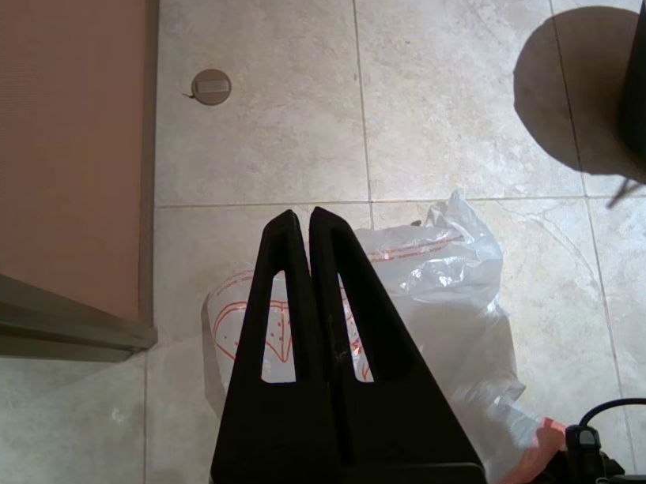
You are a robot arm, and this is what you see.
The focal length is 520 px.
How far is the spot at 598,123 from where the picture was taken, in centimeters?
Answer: Around 79.8 cm.
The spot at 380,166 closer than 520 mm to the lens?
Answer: No.
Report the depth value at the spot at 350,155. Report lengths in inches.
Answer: Around 29.0 in.
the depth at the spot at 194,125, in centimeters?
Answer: Around 71.4 cm.
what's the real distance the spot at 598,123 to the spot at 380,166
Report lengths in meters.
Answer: Around 0.330 m.
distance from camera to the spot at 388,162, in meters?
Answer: Around 0.740 m.
